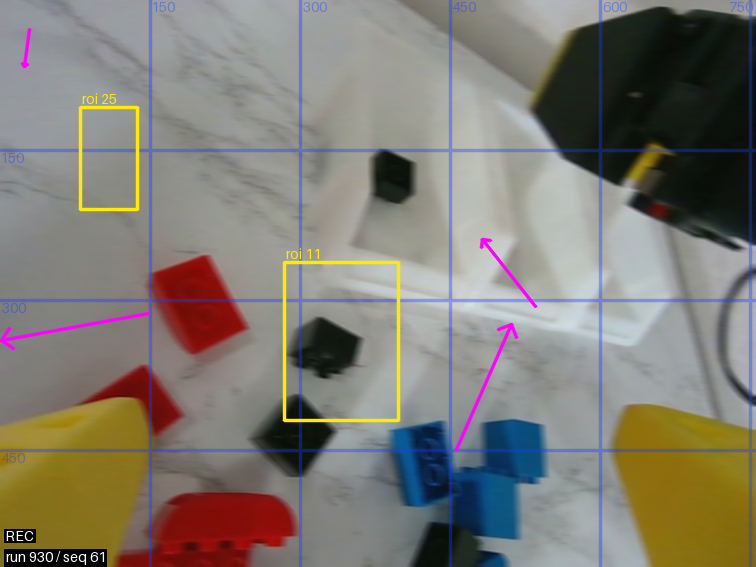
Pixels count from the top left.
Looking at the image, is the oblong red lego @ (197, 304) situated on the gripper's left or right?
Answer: left
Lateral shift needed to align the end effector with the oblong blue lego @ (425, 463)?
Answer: 2.9 centimetres to the right
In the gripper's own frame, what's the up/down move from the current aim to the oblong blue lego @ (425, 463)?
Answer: 17.7 centimetres down
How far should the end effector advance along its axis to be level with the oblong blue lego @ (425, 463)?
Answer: 13.4 centimetres
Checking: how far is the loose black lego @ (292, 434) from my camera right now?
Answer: 25.3 centimetres
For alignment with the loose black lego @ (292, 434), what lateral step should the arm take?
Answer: 4.9 centimetres to the left
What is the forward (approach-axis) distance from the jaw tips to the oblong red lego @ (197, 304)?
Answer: 13.9 centimetres
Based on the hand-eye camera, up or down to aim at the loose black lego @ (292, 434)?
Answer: down
